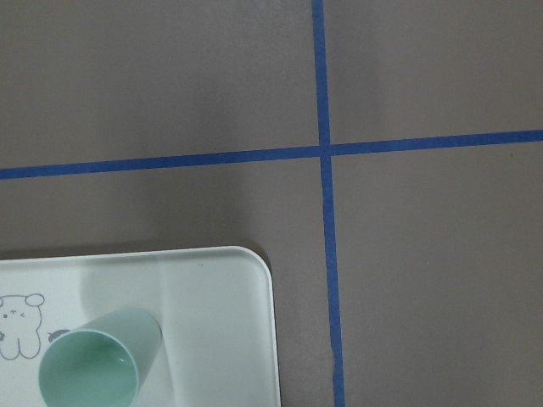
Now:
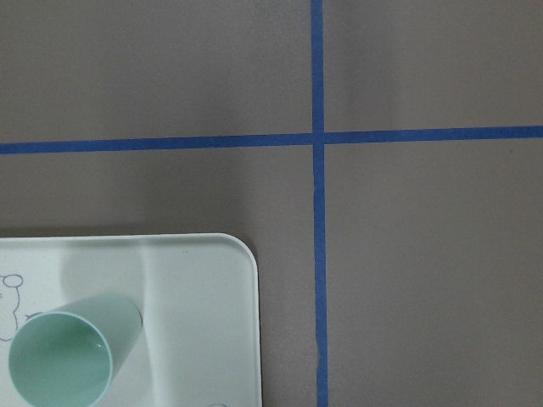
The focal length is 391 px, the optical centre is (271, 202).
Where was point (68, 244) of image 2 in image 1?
[86, 263]
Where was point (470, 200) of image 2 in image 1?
[474, 204]
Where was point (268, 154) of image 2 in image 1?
[277, 168]
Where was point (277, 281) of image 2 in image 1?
[291, 290]
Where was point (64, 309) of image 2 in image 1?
[88, 326]
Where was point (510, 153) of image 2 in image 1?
[510, 157]
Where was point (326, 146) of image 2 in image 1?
[333, 157]
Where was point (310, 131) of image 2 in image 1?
[317, 143]
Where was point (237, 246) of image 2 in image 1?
[250, 257]
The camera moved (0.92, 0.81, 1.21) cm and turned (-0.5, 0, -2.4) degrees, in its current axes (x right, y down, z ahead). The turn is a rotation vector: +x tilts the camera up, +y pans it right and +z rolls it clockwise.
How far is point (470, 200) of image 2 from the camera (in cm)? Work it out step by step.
Match in image 1: (474, 204)
Lens distortion: small
Corrected for the turn = (474, 204) rotated by (0.5, 0, 2.4) degrees = (474, 209)
Disparity in y = 209 − 200 = 9 px, too small to triangulate
Estimated depth ≈ 33.9 cm
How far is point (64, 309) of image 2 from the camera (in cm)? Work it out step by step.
Match in image 1: (88, 326)
Lens distortion: small
Corrected for the turn = (88, 326) rotated by (0.5, 0, 2.4) degrees = (84, 315)
Disparity in x = 84 − 64 = 20 px
Pixels from centre = 84 − 271 = -187 px
Depth = (focal length × move right − pixels from centre × move ahead) ÷ disparity = (391 × 0.92 − (-187) × 1.21) ÷ 20 = (359.72 − (-226.27)) ÷ 20 = 585.99 ÷ 20 = 29.3 cm
